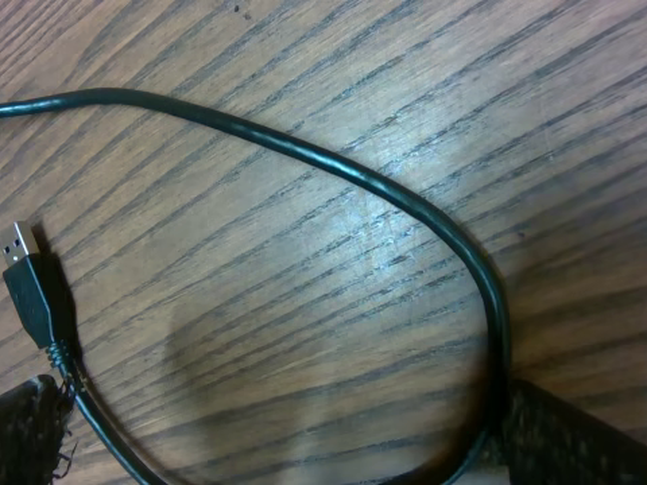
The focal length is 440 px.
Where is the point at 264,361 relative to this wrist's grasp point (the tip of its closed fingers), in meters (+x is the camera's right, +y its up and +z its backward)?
(-0.009, 0.002, -0.023)

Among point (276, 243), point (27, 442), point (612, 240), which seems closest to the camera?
point (27, 442)

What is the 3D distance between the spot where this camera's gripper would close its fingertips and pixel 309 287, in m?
0.030

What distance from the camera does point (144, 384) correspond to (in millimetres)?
130

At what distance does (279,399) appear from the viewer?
0.117 m

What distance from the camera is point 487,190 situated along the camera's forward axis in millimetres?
100

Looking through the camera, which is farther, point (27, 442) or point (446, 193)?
point (446, 193)

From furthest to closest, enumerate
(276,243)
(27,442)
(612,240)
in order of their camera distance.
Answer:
(276,243) → (612,240) → (27,442)

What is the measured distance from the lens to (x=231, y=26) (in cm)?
11.5

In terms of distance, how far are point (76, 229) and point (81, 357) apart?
4.2 cm

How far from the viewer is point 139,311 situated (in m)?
0.129

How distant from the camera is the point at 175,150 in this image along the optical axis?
0.122 m

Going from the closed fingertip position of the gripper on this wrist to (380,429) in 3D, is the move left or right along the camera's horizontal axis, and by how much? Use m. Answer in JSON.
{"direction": "right", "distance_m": 0.022}

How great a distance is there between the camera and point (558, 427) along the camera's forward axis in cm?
7.8

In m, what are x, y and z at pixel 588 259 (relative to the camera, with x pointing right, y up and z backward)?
(0.055, -0.004, -0.096)

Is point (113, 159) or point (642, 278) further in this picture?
point (113, 159)

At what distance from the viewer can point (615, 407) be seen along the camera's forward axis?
0.315 feet

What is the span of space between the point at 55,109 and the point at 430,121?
0.377 feet

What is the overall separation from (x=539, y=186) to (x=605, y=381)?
0.142 feet

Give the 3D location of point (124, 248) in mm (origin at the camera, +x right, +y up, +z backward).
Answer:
(-61, -2, -129)

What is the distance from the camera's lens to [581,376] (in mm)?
97

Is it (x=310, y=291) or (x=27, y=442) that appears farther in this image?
(x=310, y=291)

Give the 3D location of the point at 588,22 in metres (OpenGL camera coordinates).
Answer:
(0.054, 0.045, -0.093)

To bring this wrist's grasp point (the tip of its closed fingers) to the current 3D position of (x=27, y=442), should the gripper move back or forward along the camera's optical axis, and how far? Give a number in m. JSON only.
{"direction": "back", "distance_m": 0.021}

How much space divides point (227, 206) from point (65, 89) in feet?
0.228

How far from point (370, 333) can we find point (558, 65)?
0.237 feet

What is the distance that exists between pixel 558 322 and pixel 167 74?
118 millimetres
